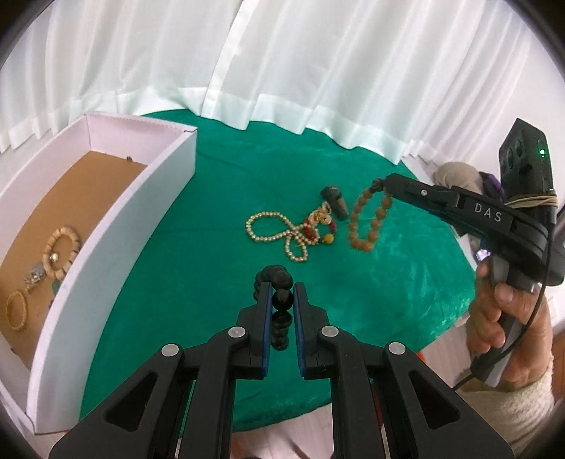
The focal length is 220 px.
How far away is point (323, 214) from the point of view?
40.9 centimetres

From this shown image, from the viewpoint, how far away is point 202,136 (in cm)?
47.3

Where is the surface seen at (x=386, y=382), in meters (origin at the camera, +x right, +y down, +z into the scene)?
(0.039, 0.054, 0.059)

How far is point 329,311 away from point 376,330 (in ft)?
0.289

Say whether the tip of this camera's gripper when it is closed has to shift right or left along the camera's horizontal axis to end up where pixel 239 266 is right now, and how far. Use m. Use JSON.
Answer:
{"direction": "left", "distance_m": 0.057}

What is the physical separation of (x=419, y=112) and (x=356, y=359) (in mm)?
809

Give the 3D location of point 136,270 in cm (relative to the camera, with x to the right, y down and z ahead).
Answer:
(-19.9, 5.0, 25.1)

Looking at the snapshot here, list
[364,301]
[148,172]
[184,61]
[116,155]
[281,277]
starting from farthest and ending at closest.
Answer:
[184,61]
[116,155]
[364,301]
[148,172]
[281,277]

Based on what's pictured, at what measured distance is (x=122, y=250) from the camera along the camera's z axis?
0.215 meters

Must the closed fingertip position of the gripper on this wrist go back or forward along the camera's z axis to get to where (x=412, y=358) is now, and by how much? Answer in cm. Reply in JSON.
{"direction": "back", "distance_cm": 7.2}

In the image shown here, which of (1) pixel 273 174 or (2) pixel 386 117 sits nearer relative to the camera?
(1) pixel 273 174

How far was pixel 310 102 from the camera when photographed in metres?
0.537

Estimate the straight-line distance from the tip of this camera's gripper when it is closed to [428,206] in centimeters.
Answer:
13.4

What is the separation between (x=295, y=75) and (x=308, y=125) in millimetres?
189

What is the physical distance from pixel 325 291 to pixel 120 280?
29.3cm

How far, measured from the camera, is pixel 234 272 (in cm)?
29.8

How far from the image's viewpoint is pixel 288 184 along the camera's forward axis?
447 millimetres

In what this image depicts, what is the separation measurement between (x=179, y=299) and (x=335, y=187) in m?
0.354

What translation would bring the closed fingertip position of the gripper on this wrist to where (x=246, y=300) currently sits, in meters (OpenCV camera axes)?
(-0.045, 0.054, 0.148)

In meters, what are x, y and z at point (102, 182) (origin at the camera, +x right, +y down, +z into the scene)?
(-0.343, -0.100, 0.309)

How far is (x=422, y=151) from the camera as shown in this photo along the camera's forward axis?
0.921 meters

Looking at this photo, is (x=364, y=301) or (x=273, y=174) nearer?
(x=364, y=301)

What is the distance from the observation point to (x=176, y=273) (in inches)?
10.63

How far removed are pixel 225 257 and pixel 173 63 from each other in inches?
21.18

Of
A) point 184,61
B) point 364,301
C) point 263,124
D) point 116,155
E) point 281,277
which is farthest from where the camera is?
point 263,124

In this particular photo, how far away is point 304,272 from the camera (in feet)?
1.086
